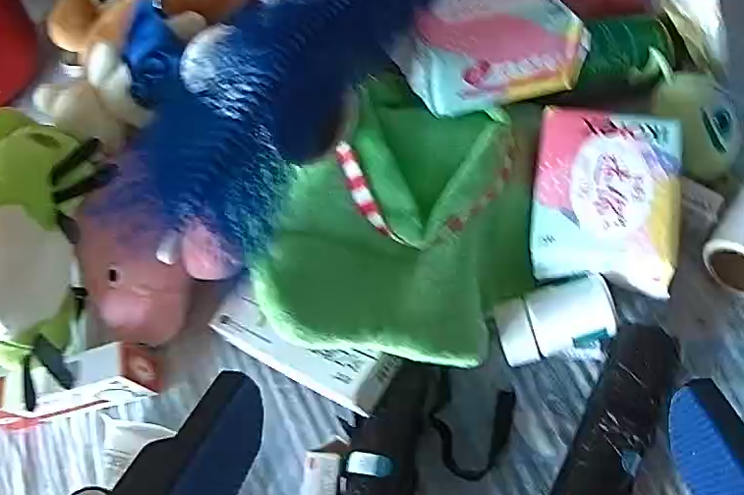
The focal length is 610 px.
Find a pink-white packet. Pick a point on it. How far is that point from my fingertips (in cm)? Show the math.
Where the fingertips would meet: pixel (460, 379), depth ≈ 13.1 cm
Pink-white packet: pixel (605, 194), depth ≈ 29.9 cm
Ahead = object depth - fingertip depth = 29.9 - 13.1 = 16.8 cm
Right of the fingertips ≈ 7.3 cm
Down from the fingertips ≈ -4.8 cm
Straight-line distance = √(ahead² + right² + down²) = √(16.8² + 7.3² + (-4.8)²) = 18.9 cm
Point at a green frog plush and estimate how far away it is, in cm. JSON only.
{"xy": [1, 224], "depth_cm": 24.0}
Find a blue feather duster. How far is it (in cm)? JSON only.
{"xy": [315, 67], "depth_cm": 24.0}
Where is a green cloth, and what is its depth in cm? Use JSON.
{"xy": [404, 224], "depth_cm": 28.4}
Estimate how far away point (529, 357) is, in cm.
30.4
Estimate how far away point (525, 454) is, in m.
0.29
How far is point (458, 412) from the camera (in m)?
0.31
